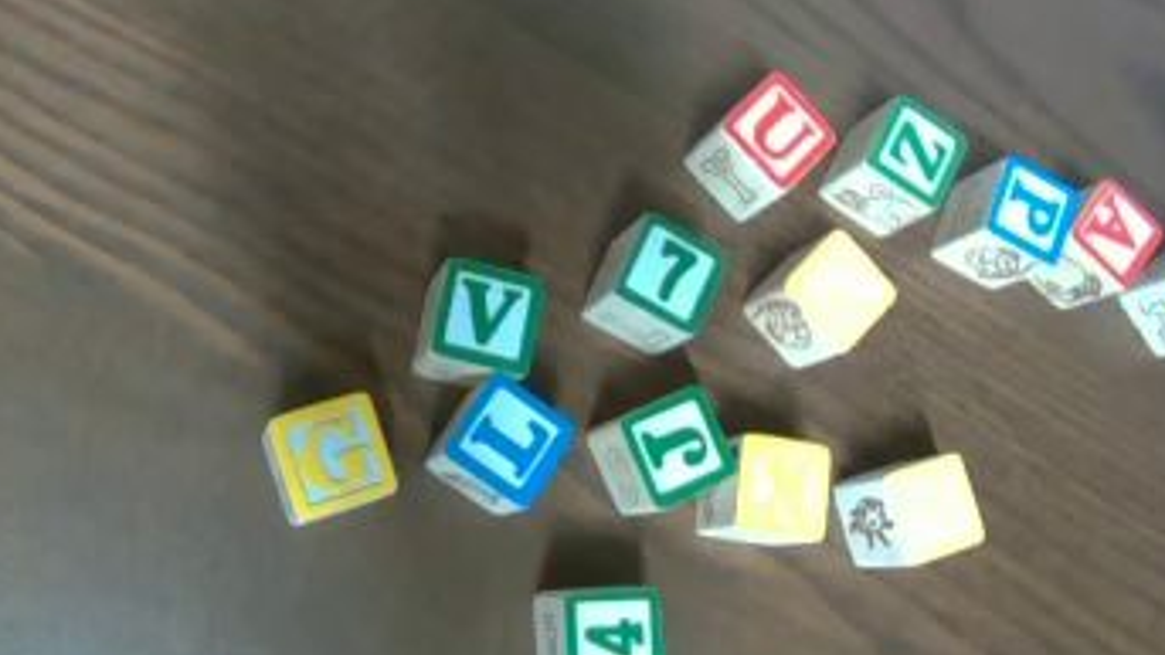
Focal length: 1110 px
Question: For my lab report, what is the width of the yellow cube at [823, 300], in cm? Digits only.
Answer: 4

